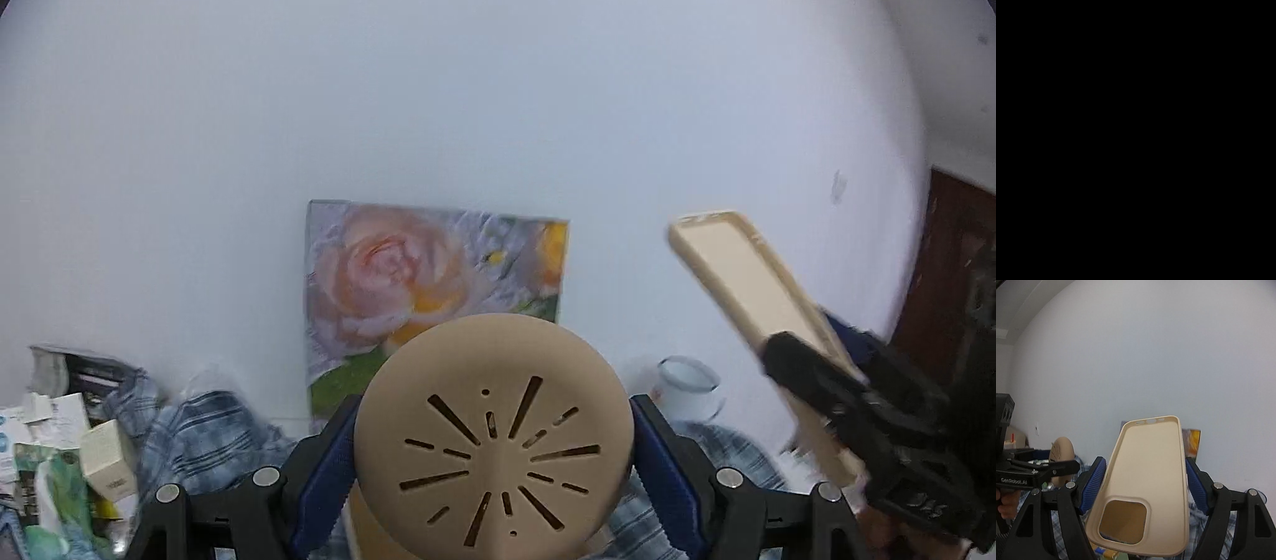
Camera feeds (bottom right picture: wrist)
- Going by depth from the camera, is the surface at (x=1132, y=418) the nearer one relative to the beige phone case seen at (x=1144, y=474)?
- nope
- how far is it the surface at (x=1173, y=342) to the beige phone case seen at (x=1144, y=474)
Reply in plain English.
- 44.8 centimetres or so.
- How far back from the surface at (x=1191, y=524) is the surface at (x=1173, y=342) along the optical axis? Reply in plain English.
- I'd say 10.7 centimetres.
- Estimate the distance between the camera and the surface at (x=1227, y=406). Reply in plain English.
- It's roughly 35.1 centimetres from the lens.
